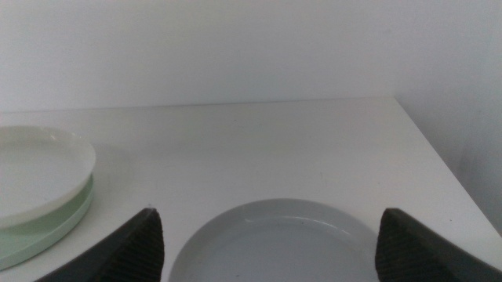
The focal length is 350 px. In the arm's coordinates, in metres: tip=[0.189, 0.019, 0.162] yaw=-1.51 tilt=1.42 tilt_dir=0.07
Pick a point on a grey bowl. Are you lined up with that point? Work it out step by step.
Grey bowl: at (274, 243)
Where the gripper would land if lowered vertically: below the picture
Offset right in the picture ≈ 0.010 m
Offset up in the picture ≈ 0.164 m
Picture right, in the arm's axes = (cos(yaw), sin(yaw)) = (cos(-1.51), sin(-1.51)) = (0.061, -0.998)
Picture up, in the arm's axes = (-sin(yaw), cos(yaw)) = (0.998, 0.061)
Move = offset right * picture right + offset up * picture up = 0.010 * (0.061, -0.998) + 0.164 * (0.998, 0.061) = (0.164, 0.000) m
Goal = tip + move = (0.189, 0.019) + (0.164, 0.000) = (0.353, 0.019) m
Distance to move = sqrt(0.164^2 + 0.000^2) = 0.164 m
Lined up (within 0.02 m)? 0.164 >= 0.02, so no
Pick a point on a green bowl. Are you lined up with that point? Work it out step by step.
Green bowl: at (39, 228)
Where the gripper would land if lowered vertically: below the picture
Offset right in the picture ≈ -0.233 m
Offset up in the picture ≈ 0.190 m
Picture right, in the arm's axes = (cos(yaw), sin(yaw)) = (cos(-1.51), sin(-1.51)) = (0.061, -0.998)
Picture up, in the arm's axes = (-sin(yaw), cos(yaw)) = (0.998, 0.061)
Move = offset right * picture right + offset up * picture up = -0.233 * (0.061, -0.998) + 0.190 * (0.998, 0.061) = (0.175, 0.244) m
Goal = tip + move = (0.189, 0.019) + (0.175, 0.244) = (0.364, 0.263) m
Distance to move = sqrt(0.175^2 + 0.244^2) = 0.300 m
Lined up (within 0.02 m)? 0.300 >= 0.02, so no
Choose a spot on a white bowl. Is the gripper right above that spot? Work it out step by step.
White bowl: at (35, 168)
Where the gripper would land if lowered vertically: below the picture
Offset right in the picture ≈ -0.293 m
Offset up in the picture ≈ 0.295 m
Picture right, in the arm's axes = (cos(yaw), sin(yaw)) = (cos(-1.51), sin(-1.51)) = (0.061, -0.998)
Picture up, in the arm's axes = (-sin(yaw), cos(yaw)) = (0.998, 0.061)
Move = offset right * picture right + offset up * picture up = -0.293 * (0.061, -0.998) + 0.295 * (0.998, 0.061) = (0.277, 0.310) m
Goal = tip + move = (0.189, 0.019) + (0.277, 0.310) = (0.466, 0.329) m
Distance to move = sqrt(0.277^2 + 0.310^2) = 0.416 m
Lined up (within 0.02 m)? 0.416 >= 0.02, so no
